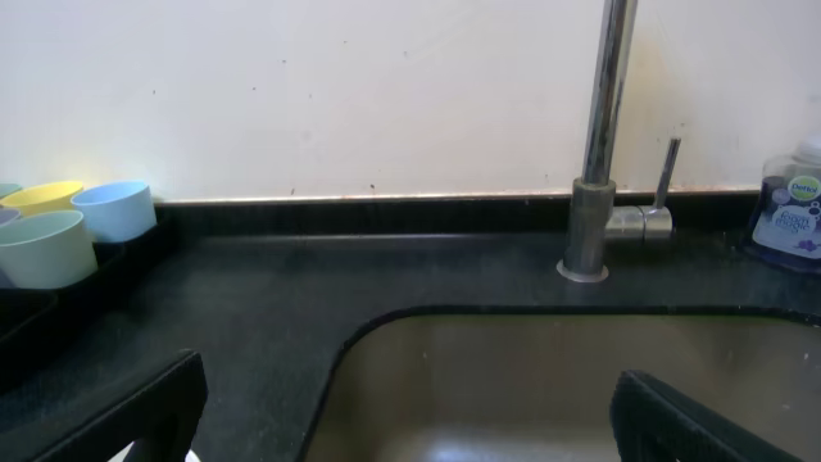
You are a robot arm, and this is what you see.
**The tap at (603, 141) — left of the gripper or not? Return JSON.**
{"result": false}

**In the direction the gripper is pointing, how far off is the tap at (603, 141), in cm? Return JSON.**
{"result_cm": 31.3}

